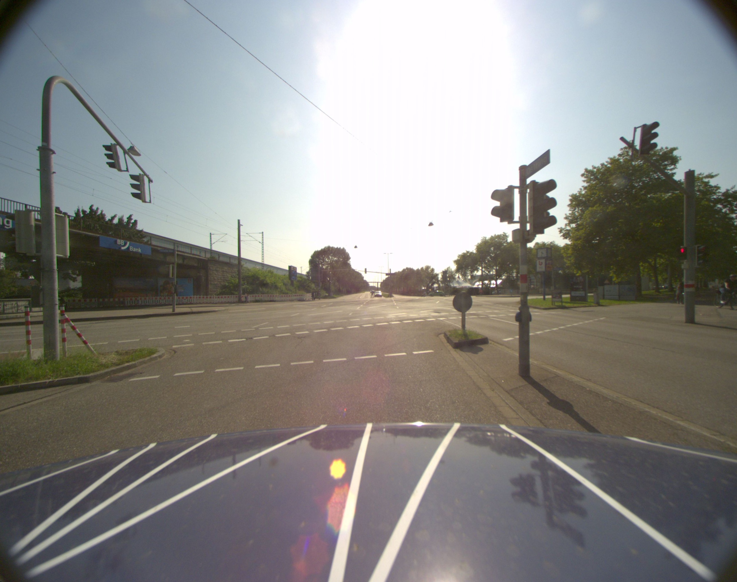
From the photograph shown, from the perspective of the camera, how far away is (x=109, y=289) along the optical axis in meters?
29.7

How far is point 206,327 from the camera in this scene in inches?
474

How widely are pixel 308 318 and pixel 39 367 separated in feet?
33.6

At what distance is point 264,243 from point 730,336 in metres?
58.1

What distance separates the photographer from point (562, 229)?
35.6m

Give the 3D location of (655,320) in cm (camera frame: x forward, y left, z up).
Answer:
(1236, -1363, -127)

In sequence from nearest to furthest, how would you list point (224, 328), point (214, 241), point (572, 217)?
point (224, 328)
point (572, 217)
point (214, 241)

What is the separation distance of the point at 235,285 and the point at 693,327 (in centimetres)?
4466

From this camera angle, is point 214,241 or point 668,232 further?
point 214,241

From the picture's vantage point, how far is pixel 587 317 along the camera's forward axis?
14.4 m

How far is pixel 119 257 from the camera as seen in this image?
25.9m

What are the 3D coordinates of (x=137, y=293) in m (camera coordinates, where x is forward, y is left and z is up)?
(30.92, 27.82, 0.03)

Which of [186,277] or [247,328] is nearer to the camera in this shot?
[247,328]

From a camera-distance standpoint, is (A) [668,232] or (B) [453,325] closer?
(B) [453,325]

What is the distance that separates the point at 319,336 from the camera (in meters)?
9.37

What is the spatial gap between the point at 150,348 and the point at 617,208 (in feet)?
130

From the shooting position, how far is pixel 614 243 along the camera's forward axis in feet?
94.0

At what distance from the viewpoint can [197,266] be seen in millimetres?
35200

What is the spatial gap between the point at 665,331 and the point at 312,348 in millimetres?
13005

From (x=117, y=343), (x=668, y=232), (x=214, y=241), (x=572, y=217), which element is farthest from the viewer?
(x=214, y=241)

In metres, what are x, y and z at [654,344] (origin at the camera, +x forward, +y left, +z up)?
(7.68, -8.45, -1.51)

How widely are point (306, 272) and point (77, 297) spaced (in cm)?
3900

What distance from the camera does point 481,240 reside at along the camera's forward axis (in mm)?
79538
